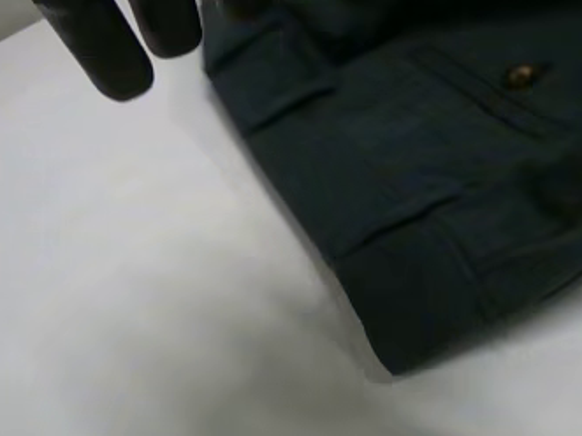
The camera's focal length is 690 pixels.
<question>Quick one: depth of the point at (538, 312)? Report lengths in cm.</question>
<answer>21.2 cm.</answer>
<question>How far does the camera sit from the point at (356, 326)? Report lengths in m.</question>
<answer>0.233 m.</answer>
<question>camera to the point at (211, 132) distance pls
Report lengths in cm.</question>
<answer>37.0 cm.</answer>
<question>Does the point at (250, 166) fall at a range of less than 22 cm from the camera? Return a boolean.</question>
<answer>False</answer>
